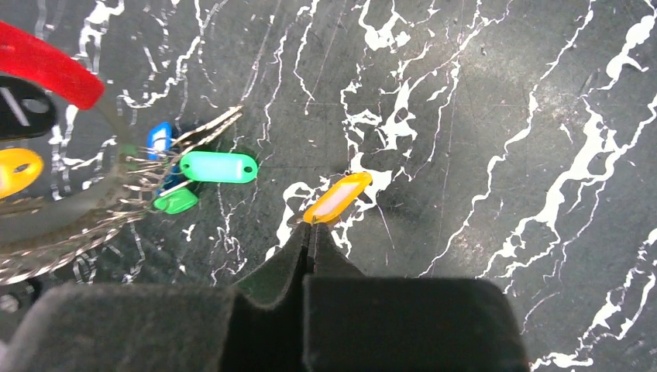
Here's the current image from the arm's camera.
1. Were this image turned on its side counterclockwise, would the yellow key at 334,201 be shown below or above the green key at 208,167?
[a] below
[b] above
b
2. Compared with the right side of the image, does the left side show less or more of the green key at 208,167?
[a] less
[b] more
b
